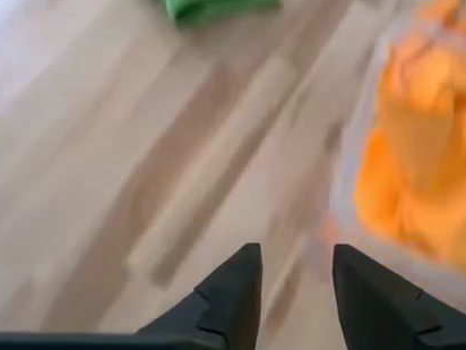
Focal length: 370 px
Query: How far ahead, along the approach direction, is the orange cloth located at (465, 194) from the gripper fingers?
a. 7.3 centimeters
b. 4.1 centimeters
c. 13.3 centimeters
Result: c.
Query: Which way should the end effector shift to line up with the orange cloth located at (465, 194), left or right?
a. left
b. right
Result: b.
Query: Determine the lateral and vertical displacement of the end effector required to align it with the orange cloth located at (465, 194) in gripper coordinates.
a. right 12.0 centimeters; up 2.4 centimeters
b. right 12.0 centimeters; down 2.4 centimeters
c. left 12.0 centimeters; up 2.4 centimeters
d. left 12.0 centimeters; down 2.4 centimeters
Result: b.
